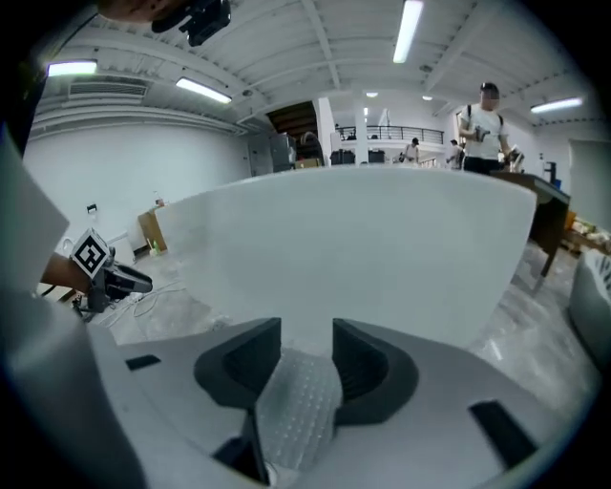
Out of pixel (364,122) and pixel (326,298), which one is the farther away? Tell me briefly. My answer is pixel (364,122).
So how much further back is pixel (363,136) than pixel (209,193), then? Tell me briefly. 5.8 ft more distance.
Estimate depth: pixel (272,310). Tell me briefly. That's 1.6 ft.
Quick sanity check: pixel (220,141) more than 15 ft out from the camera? nope
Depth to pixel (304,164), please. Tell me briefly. That's 9.1 ft.
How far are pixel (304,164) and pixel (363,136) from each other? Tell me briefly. Somewhere around 4.3 ft.
